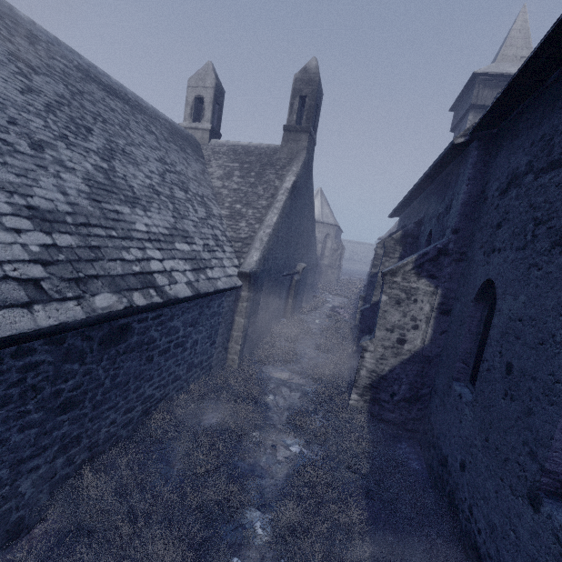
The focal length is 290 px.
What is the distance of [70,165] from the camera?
5.51 metres

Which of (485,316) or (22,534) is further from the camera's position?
(485,316)

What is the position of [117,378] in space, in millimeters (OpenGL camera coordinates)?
(-2691, -1614, -4820)

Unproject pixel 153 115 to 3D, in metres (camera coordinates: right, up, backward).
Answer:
(-5.25, 6.78, -12.10)

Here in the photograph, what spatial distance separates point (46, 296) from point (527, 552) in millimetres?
6013

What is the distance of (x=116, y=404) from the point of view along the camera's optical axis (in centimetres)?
491

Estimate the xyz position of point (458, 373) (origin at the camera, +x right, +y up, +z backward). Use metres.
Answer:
(3.54, -1.84, -5.73)

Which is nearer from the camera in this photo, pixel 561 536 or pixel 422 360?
pixel 561 536

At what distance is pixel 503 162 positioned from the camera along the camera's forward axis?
5468mm

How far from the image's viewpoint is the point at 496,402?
404 centimetres

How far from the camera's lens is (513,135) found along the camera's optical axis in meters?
5.27

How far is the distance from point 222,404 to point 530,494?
5903 millimetres

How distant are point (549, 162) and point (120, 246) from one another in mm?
6767

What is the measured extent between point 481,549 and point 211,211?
10.4 meters

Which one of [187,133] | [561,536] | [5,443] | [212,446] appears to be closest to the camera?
[561,536]

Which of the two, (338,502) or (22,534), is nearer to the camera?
(22,534)

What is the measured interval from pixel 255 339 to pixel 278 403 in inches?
123

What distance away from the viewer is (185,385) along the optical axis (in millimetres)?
6991

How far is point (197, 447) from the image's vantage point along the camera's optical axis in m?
5.34

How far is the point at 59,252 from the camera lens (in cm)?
413

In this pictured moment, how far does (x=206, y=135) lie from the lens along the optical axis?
15.7m

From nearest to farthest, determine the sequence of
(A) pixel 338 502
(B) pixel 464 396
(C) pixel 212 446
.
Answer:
(A) pixel 338 502, (B) pixel 464 396, (C) pixel 212 446

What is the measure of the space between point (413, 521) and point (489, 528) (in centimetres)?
114
